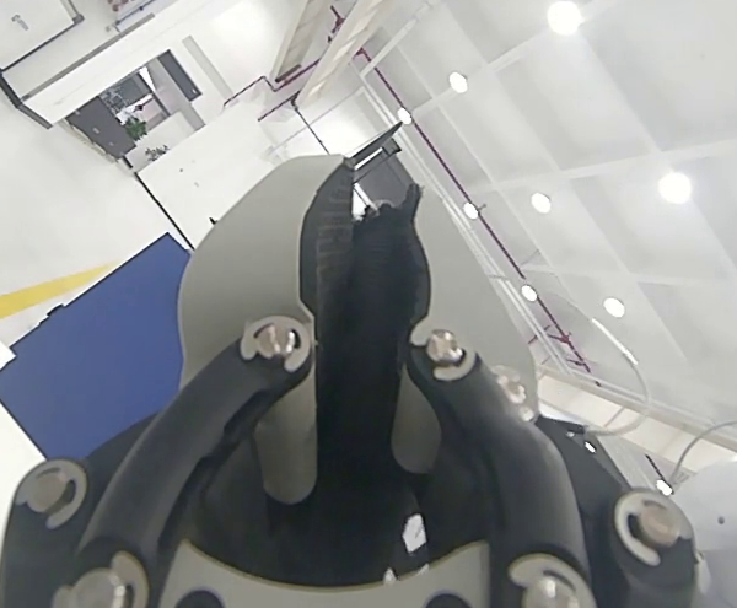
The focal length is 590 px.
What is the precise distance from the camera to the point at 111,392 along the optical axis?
53.15 inches

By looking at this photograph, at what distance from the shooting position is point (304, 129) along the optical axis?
6674mm

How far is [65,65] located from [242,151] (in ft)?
7.793

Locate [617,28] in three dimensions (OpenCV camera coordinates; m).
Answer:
(1.641, -1.784, 3.686)

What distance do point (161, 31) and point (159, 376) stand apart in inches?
157.32

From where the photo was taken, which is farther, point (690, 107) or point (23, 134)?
point (23, 134)

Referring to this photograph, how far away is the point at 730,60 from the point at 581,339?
4010mm

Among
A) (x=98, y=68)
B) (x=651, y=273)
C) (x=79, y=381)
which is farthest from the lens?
(x=651, y=273)

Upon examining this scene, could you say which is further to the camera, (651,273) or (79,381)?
(651,273)

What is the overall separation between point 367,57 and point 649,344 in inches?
170.05

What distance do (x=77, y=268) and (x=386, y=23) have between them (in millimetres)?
4332

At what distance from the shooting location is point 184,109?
6.360 m

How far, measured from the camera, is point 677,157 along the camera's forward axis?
4019 millimetres

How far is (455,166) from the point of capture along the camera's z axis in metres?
6.742

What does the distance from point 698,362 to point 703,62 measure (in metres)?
2.907

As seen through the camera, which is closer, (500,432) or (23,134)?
(500,432)

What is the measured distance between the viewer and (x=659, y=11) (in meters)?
3.351

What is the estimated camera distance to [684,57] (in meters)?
3.437

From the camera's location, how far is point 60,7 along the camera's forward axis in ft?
14.118

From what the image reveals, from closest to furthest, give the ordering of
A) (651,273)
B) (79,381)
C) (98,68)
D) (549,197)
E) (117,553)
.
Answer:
(117,553)
(79,381)
(98,68)
(651,273)
(549,197)

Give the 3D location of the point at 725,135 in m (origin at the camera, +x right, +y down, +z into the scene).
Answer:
(2.210, -1.029, 3.599)

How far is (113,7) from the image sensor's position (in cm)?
435.9

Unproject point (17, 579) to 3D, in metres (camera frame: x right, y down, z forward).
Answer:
(-0.041, 0.033, 0.071)
